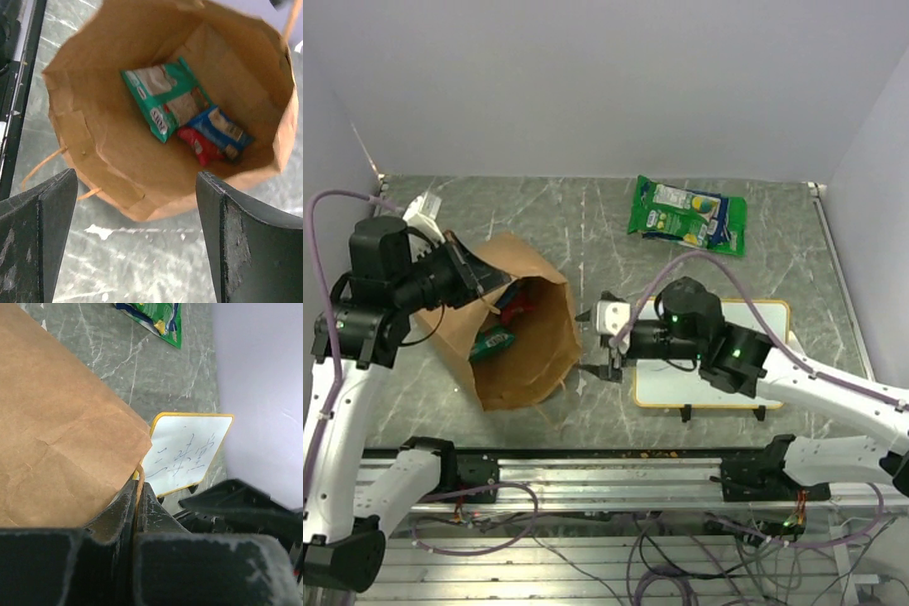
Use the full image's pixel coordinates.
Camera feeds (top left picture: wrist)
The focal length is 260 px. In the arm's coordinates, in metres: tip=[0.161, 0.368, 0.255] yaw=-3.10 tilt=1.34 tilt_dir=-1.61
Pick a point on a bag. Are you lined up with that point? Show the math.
Bag: at (94, 152)
Where the gripper would land, going straight down: (84, 227)
Error right in the picture ≈ -0.003 m
Error up in the picture ≈ 0.088 m
Picture right, in the arm's axes = (cos(yaw), sin(yaw)) = (cos(-3.10), sin(-3.10)) = (-0.999, -0.042)
Picture up, in the arm's axes = (-sin(yaw), cos(yaw)) = (0.042, -0.999)
Move = error right × picture right + error up × picture up = -0.003 × (-0.999, -0.042) + 0.088 × (0.042, -0.999) = (0.007, -0.088) m
Target = tip + move = (0.161, 0.368) + (0.007, -0.088) = (0.168, 0.280) m
Length of the move = √(0.007² + (-0.088)²) = 0.088 m
Lined up (within 0.02 m)? 0.088 ≥ 0.02, so no
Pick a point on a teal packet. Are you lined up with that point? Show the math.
Teal packet: at (161, 99)
Where the gripper would land, going straight down: (84, 227)
Error right in the picture ≈ 0.103 m
Error up in the picture ≈ 0.209 m
Picture right, in the arm's axes = (cos(yaw), sin(yaw)) = (cos(-3.10), sin(-3.10)) = (-0.999, -0.042)
Picture up, in the arm's axes = (-sin(yaw), cos(yaw)) = (0.042, -0.999)
Move = error right × picture right + error up × picture up = 0.103 × (-0.999, -0.042) + 0.209 × (0.042, -0.999) = (-0.094, -0.213) m
Target = tip + move = (0.161, 0.368) + (-0.094, -0.213) = (0.067, 0.155) m
Length of the move = √((-0.094)² + (-0.213)²) = 0.233 m
Lined up (within 0.02 m)? 0.233 ≥ 0.02, so no
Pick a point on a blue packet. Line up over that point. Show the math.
Blue packet: at (220, 131)
Where the gripper would land, going straight down: (84, 227)
Error right in the picture ≈ 0.216 m
Error up in the picture ≈ 0.167 m
Picture right, in the arm's axes = (cos(yaw), sin(yaw)) = (cos(-3.10), sin(-3.10)) = (-0.999, -0.042)
Picture up, in the arm's axes = (-sin(yaw), cos(yaw)) = (0.042, -0.999)
Move = error right × picture right + error up × picture up = 0.216 × (-0.999, -0.042) + 0.167 × (0.042, -0.999) = (-0.209, -0.176) m
Target = tip + move = (0.161, 0.368) + (-0.209, -0.176) = (-0.048, 0.192) m
Length of the move = √((-0.209)² + (-0.176)²) = 0.273 m
Lined up to begin with (within 0.02 m)? 0.273 ≥ 0.02, so no
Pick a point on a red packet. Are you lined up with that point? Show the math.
Red packet: at (199, 147)
Where the gripper would land, going straight down: (84, 227)
Error right in the picture ≈ 0.177 m
Error up in the picture ≈ 0.135 m
Picture right, in the arm's axes = (cos(yaw), sin(yaw)) = (cos(-3.10), sin(-3.10)) = (-0.999, -0.042)
Picture up, in the arm's axes = (-sin(yaw), cos(yaw)) = (0.042, -0.999)
Move = error right × picture right + error up × picture up = 0.177 × (-0.999, -0.042) + 0.135 × (0.042, -0.999) = (-0.171, -0.142) m
Target = tip + move = (0.161, 0.368) + (-0.171, -0.142) = (-0.010, 0.226) m
Length of the move = √((-0.171)² + (-0.142)²) = 0.222 m
Lined up (within 0.02 m)? 0.222 ≥ 0.02, so no
